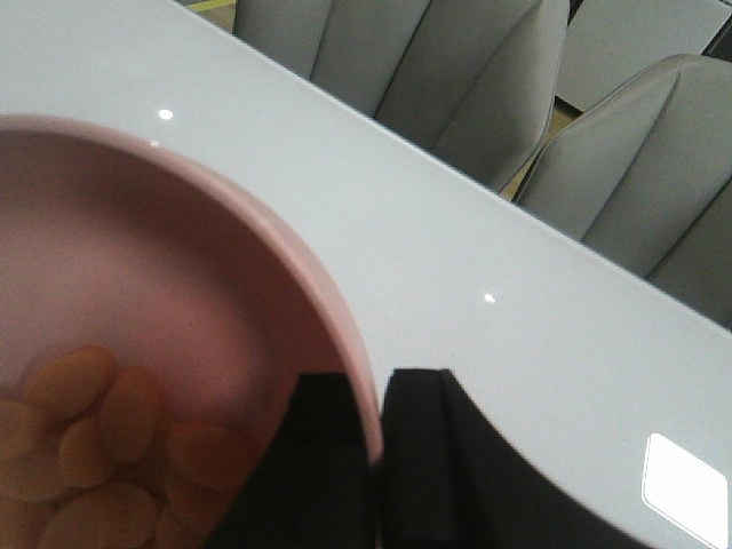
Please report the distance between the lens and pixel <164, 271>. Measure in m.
0.153m
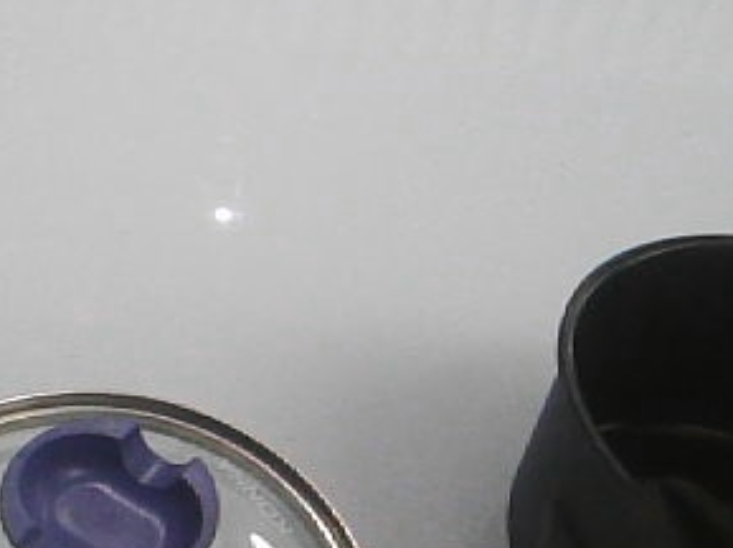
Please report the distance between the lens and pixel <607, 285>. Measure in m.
0.422m
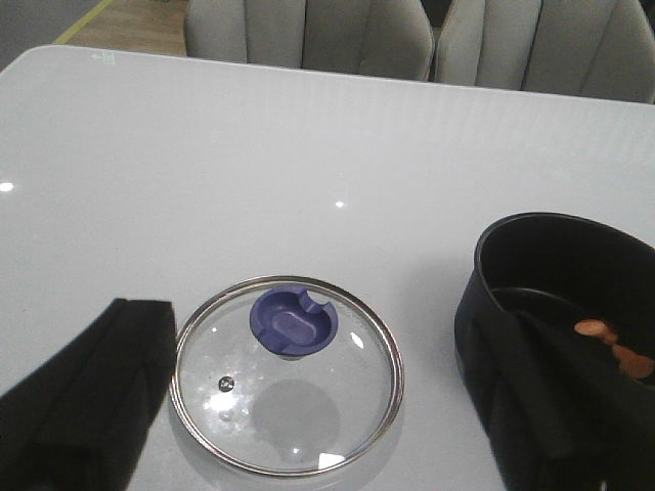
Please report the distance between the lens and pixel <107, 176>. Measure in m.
0.545m
